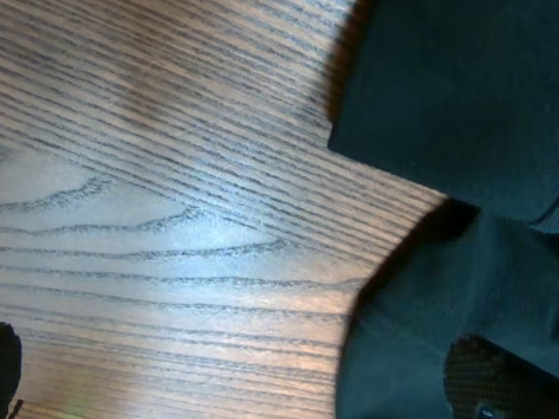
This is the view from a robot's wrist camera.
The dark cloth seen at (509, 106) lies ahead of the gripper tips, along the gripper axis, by 4.1 cm.
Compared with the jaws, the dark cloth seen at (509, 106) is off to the right.
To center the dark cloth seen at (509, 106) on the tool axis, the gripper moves 7.0 cm to the right and 4.1 cm up.
